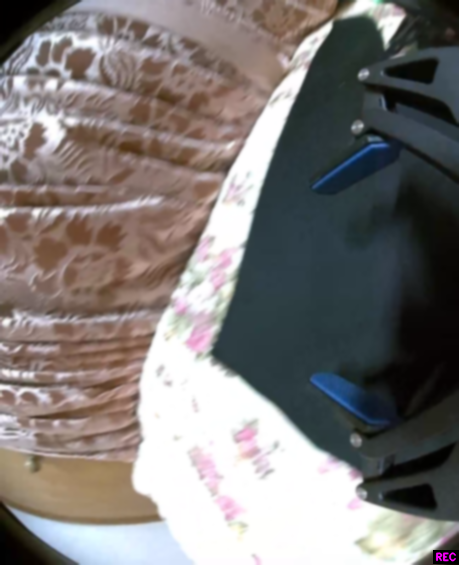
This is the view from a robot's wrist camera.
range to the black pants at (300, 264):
18 centimetres.
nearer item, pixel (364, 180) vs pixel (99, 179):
Pixel (364, 180).
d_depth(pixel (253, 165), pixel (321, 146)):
14 centimetres.
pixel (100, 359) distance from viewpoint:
34 centimetres.
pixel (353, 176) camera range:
9 centimetres.
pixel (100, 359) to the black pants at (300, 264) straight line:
40 centimetres.
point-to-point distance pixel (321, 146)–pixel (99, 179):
32 centimetres.
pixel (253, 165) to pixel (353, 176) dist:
26 centimetres.
